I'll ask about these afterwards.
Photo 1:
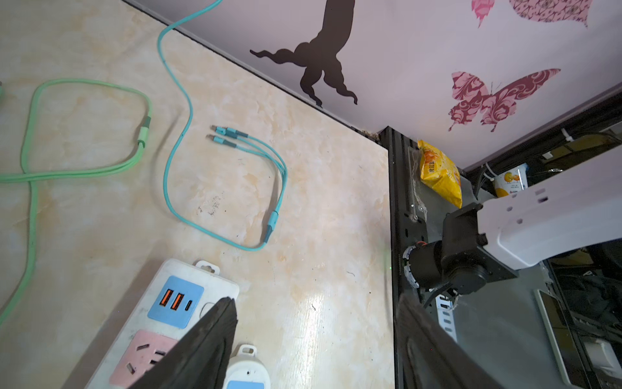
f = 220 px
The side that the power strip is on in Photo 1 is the left.
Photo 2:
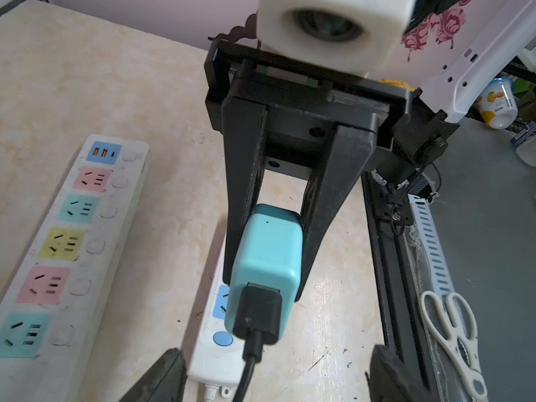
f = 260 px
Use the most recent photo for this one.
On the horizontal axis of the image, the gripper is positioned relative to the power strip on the right.
